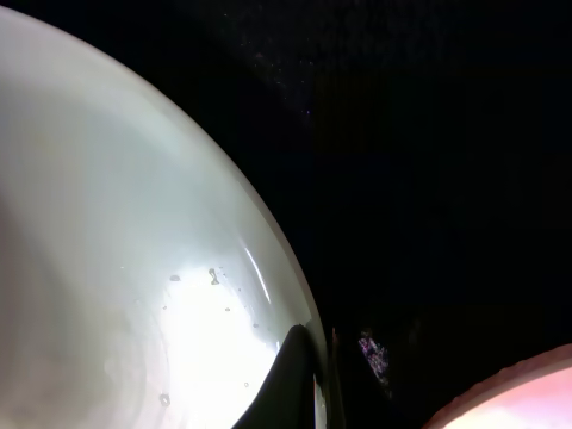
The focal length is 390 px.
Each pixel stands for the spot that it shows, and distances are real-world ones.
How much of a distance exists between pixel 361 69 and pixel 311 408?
0.072 m

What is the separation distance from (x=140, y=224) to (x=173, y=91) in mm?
34

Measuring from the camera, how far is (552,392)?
0.100 m

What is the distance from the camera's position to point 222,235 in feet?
0.313

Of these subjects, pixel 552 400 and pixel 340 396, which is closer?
pixel 340 396

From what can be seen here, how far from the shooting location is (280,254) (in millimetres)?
92

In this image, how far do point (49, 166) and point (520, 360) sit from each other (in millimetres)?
132

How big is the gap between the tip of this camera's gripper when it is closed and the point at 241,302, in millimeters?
21

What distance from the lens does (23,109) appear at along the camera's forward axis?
0.310 ft

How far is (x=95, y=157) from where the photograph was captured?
0.095 metres

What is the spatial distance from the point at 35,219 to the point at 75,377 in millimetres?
46

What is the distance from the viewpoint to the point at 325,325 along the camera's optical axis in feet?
0.337

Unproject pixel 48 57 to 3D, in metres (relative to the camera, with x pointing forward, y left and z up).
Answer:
(0.089, 0.053, 0.035)

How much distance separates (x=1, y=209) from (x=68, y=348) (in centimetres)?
4.2

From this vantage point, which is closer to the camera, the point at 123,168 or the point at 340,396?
the point at 340,396

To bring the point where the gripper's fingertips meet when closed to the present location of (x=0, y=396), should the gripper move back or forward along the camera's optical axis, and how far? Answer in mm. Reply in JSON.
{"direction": "forward", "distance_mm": 23}

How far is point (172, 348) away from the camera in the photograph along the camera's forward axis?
0.346ft

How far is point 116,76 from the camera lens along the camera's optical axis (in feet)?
0.289

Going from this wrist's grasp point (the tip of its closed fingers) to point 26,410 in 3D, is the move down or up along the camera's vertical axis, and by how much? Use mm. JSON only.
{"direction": "down", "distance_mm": 23}

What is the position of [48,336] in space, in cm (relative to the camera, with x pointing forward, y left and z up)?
(11.1, 6.6, -3.4)

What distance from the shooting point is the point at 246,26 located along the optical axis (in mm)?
91

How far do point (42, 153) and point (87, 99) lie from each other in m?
0.019

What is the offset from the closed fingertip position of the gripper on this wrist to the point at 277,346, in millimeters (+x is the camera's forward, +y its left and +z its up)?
(4, 8, 1)

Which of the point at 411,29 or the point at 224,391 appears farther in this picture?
the point at 224,391

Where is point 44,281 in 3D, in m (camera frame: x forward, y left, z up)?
(0.107, 0.065, -0.018)
